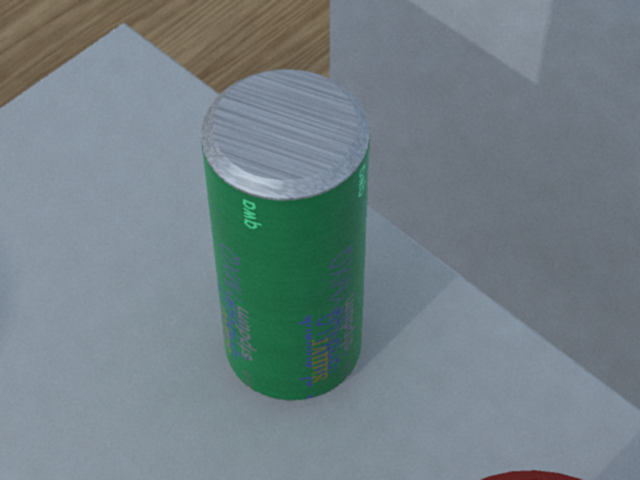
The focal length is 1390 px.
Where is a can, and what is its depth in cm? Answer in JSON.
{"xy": [288, 229], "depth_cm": 43.4}
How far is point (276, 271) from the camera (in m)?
0.453
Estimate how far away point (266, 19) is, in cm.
184.6
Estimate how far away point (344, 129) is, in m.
0.432
